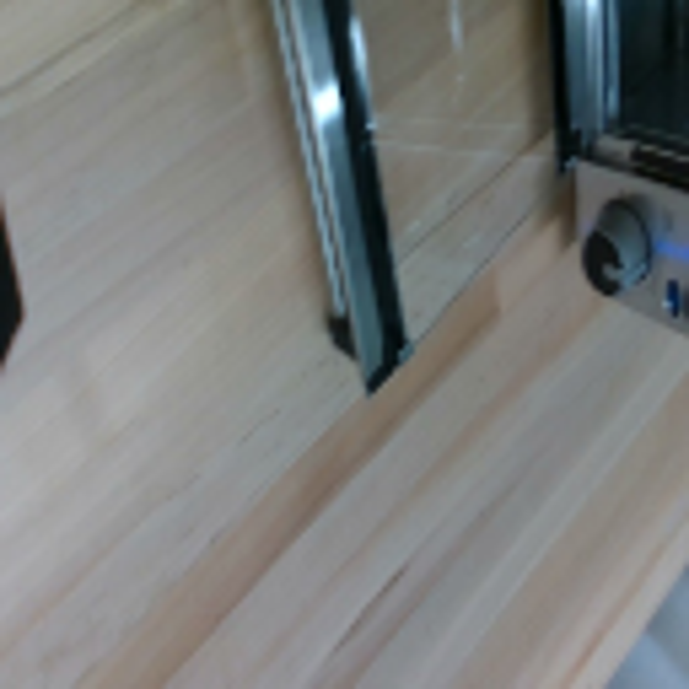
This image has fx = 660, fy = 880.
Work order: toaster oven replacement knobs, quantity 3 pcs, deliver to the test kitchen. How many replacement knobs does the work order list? 3 pcs
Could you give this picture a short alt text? Blurry view of a metal appliance on a wooden surface
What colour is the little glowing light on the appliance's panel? Blue
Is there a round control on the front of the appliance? Yes, there is a round knob on its front panel.
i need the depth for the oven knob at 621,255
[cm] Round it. 38
